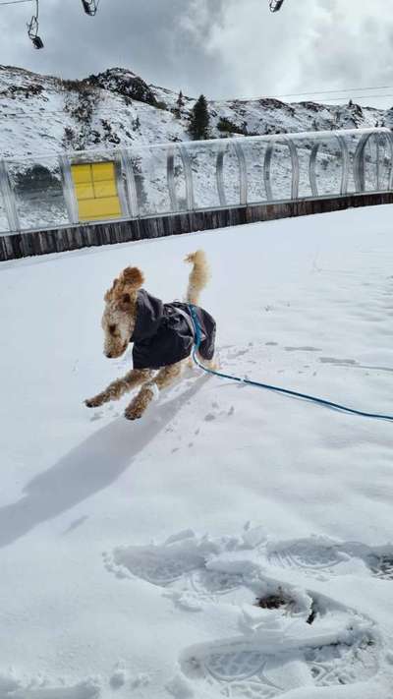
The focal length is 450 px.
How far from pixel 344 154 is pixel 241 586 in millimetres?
15606

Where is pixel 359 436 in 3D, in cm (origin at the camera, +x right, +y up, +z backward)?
(89, -47, -245)

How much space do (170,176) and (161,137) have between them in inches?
1576

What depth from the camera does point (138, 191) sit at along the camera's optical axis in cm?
1312

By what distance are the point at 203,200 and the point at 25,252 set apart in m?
5.52

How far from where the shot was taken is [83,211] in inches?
506

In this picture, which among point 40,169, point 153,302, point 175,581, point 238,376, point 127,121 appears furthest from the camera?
point 127,121

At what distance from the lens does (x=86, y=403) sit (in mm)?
3082

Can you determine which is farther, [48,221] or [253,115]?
[253,115]

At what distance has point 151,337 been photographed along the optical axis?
2.96m

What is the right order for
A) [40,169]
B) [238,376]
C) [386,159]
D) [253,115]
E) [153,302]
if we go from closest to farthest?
1. [153,302]
2. [238,376]
3. [40,169]
4. [386,159]
5. [253,115]

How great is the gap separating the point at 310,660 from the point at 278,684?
0.12m

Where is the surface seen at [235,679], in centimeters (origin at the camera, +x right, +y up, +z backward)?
(11, -93, -127)

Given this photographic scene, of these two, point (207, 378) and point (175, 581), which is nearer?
point (175, 581)

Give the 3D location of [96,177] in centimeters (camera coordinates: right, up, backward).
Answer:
(-284, 489, -1276)

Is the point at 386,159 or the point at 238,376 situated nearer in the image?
the point at 238,376

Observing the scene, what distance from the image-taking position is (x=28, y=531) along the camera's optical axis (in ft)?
6.60

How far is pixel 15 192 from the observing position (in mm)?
12117

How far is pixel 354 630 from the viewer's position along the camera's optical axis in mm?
1351

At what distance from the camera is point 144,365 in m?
3.01

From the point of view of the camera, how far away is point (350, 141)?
14.6 meters

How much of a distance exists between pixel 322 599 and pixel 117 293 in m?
2.07

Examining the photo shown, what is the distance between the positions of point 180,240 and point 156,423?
9230mm
